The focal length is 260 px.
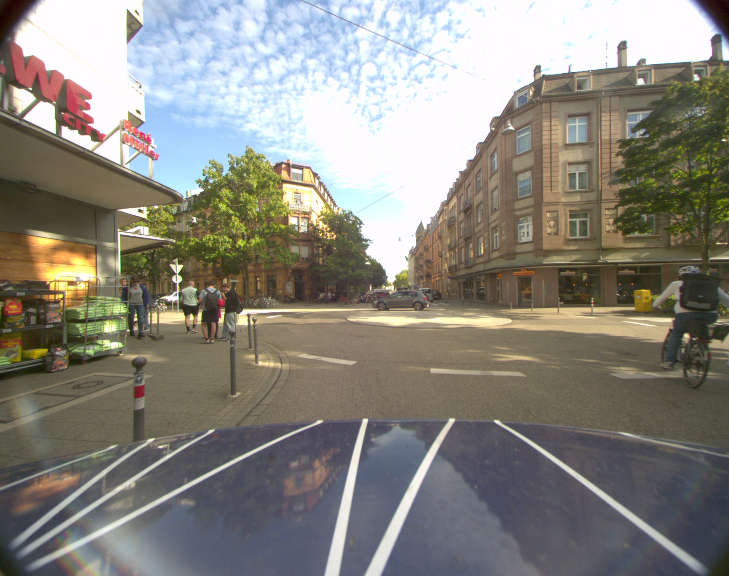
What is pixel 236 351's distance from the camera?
23.0 ft

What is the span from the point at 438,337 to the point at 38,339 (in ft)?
30.0

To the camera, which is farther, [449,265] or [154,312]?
[449,265]

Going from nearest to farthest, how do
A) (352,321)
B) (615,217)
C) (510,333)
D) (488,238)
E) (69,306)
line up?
(69,306)
(510,333)
(352,321)
(615,217)
(488,238)

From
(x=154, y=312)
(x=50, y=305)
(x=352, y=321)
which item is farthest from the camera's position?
(x=352, y=321)

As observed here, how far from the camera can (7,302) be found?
4.17 meters

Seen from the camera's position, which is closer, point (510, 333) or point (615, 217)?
point (510, 333)

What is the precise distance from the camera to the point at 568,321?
11.6 m

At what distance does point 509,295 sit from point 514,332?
13.4 m

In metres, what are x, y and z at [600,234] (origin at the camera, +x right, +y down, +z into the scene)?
(16.94, -4.04, 18.45)

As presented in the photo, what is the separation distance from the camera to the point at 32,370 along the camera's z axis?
4.36 metres

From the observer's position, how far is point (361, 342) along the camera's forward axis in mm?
7779

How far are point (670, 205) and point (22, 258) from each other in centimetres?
2387

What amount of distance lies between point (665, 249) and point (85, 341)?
2988 centimetres

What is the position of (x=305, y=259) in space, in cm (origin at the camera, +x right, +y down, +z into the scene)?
(-777, -407, 3310)

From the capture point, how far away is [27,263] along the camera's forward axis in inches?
187

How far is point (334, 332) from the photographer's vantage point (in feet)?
31.9

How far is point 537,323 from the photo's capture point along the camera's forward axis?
11.4m

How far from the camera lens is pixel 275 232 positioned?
27.3 metres

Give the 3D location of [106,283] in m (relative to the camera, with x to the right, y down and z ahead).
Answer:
(-6.13, -0.18, 6.05)

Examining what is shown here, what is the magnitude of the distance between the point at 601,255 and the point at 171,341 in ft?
84.3

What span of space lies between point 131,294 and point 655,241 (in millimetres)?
29451

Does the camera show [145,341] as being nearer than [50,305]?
No
